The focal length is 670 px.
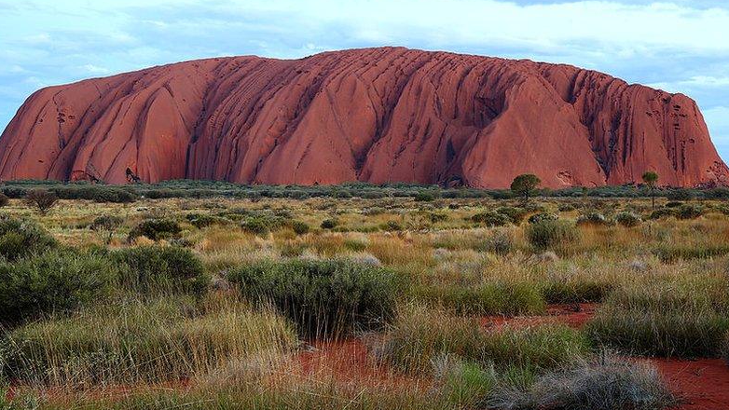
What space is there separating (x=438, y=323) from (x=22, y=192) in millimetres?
57989

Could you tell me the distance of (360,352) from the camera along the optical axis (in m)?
6.10

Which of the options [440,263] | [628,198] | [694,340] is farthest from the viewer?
[628,198]

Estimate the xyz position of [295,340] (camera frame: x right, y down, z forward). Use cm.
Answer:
(-63, 124, 616)

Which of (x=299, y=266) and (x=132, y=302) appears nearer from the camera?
(x=132, y=302)

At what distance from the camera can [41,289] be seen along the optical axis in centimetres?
701

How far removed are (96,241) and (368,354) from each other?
13181 millimetres

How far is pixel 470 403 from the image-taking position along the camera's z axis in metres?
4.17

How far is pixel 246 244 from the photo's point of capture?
15.2m

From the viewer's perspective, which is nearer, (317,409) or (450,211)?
(317,409)

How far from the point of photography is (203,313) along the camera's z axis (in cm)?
741

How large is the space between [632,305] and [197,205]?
38.1 metres

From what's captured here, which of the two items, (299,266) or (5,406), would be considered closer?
(5,406)

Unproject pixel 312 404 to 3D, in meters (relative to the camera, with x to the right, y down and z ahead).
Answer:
(-0.26, 1.01, 3.40)

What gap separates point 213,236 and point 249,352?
13.0 metres

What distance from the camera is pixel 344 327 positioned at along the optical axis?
7337 millimetres

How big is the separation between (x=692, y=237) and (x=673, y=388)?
37.8 feet

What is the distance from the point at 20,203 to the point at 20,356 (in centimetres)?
4091

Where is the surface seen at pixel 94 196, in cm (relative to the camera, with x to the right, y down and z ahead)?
(-1983, -65, 4941)

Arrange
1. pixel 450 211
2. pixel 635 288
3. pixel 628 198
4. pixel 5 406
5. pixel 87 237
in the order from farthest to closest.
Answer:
pixel 628 198
pixel 450 211
pixel 87 237
pixel 635 288
pixel 5 406

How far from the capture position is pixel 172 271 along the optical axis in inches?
369

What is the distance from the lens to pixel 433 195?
203 feet

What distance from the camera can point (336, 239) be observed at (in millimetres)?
16111
